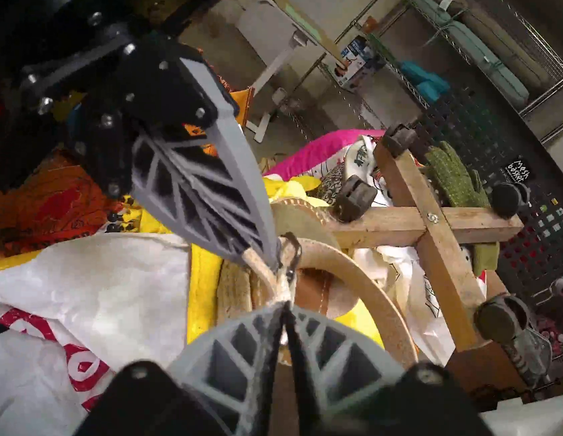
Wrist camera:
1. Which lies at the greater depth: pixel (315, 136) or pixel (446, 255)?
pixel (315, 136)
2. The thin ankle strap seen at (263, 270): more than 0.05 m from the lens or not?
yes
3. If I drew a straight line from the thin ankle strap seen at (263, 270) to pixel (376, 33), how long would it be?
approx. 2.65 m
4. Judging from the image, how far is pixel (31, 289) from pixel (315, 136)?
approx. 2.51 m
